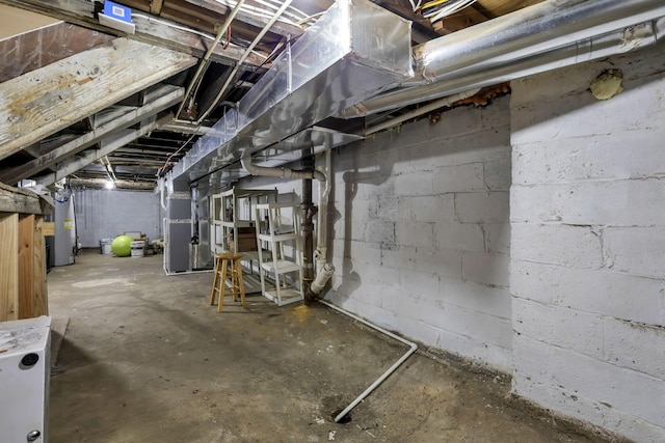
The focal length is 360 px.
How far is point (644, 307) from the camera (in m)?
1.565
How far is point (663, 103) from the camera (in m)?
1.531
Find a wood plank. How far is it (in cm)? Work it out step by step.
Pixel: (102, 150)
Edge pixels: (38, 183), (183, 92)
Size in the image = √((183 − 38)² + (183 − 92)²) = 171 px
Real size ≈ 146.7 cm
Distance = focal length × real size ÷ size in the image = 360 × 146.7 ÷ 171 = 308.8 cm
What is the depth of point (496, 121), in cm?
215.1
